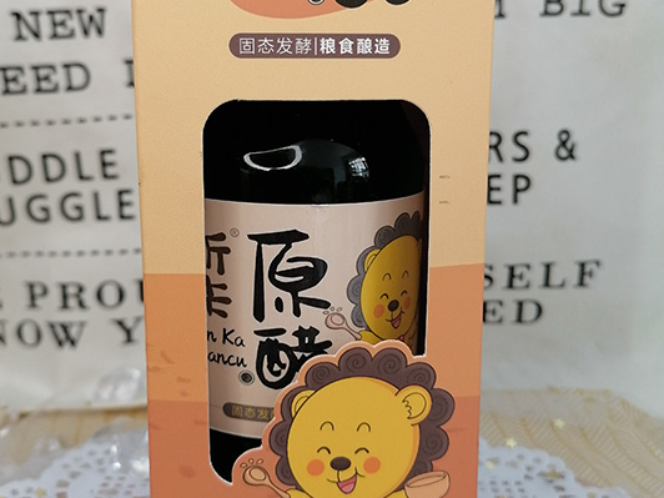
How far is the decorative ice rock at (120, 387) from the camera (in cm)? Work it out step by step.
Edge pixels: (91, 396), (144, 396)
Real size ≈ 2.1 cm
Size in the image = 144 − 91 = 53 px
Focal length ≈ 780 px
Distance = focal length × real size ÷ size in the image = 780 × 2.1 ÷ 53 = 30.9 cm
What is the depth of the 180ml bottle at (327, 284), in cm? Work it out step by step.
Edge pixels: (230, 102), (230, 481)
Real size ≈ 9.4 cm
Size in the image = 481 − 102 = 379 px
Distance = focal length × real size ÷ size in the image = 780 × 9.4 ÷ 379 = 19.3 cm
